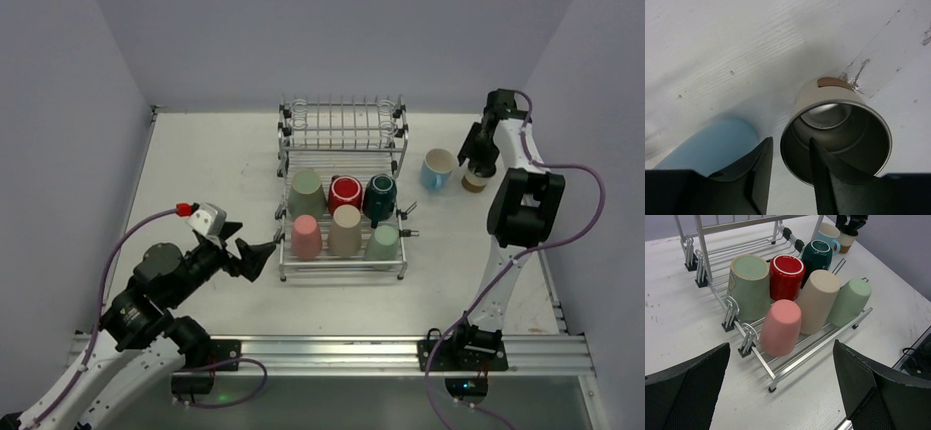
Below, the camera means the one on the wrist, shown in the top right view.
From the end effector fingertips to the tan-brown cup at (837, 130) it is 0.06 metres.
